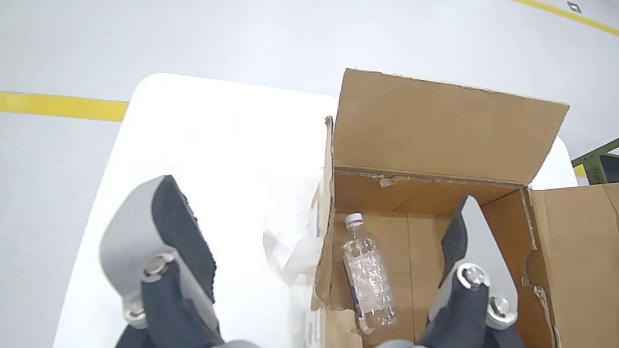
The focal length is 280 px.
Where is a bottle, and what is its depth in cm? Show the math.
Position in the image: (369, 274)
Edge pixels: (351, 214), (381, 328)
Apparent span = sqrt((381 - 351)**2 + (328 - 214)**2) = 118 px
Physical span ~ 17.5 cm
Distance = focal length * physical span / apparent span = 280 * 17.5 / 118 = 41.5 cm
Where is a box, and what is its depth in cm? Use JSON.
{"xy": [440, 148], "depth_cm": 35.3}
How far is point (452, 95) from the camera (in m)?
0.32
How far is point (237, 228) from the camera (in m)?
0.46
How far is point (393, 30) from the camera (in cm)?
160.9
